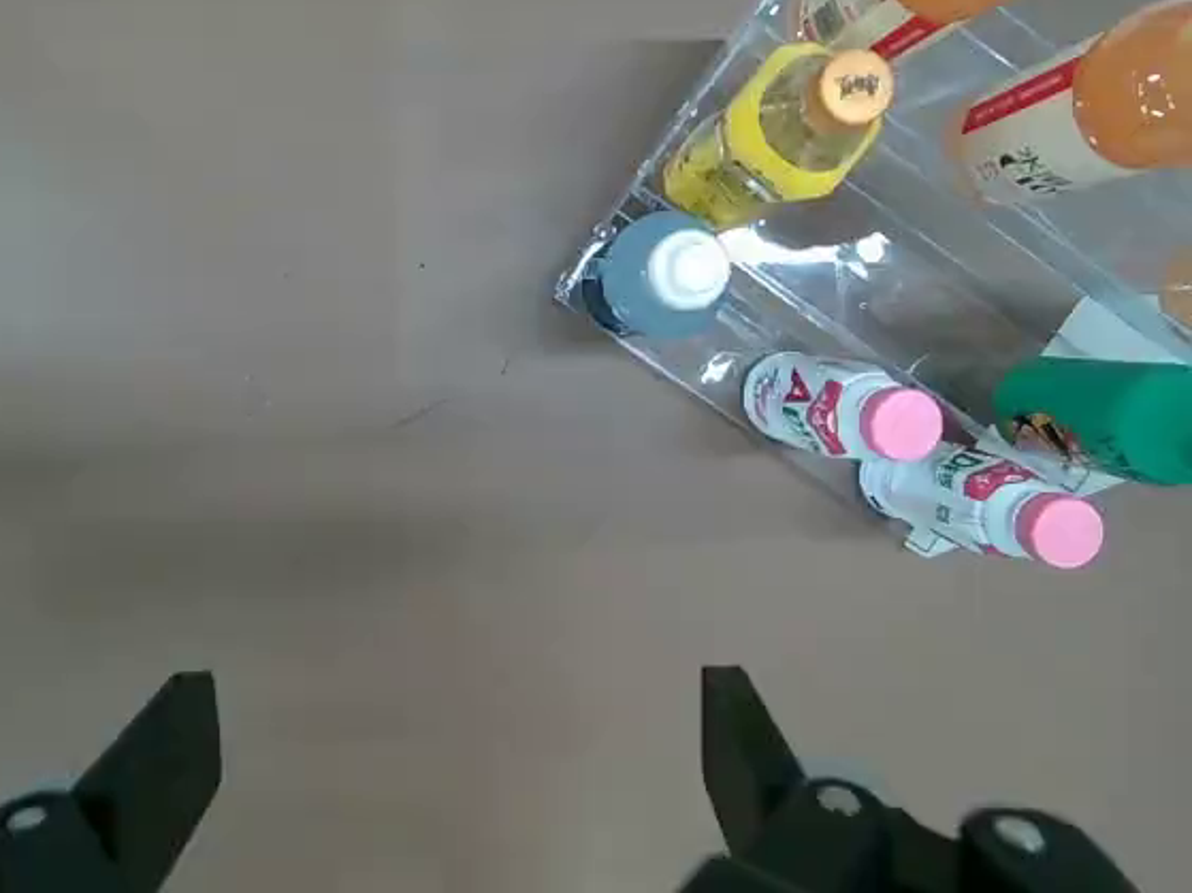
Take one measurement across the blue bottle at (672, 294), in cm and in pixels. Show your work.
Actual size ≈ 7.0 cm
Endpoints: (615, 237), (705, 328)
Size in the image = √((705 - 615)² + (328 - 237)²) = 128 px
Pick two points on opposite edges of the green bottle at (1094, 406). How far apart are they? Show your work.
Actual size ≈ 6.1 cm
Endpoints: (1091, 465), (1097, 360)
Size in the image = √((1097 - 1091)² + (465 - 360)²) = 105 px
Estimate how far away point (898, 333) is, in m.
0.554
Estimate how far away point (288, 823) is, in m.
0.656
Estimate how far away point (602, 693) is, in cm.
65.2
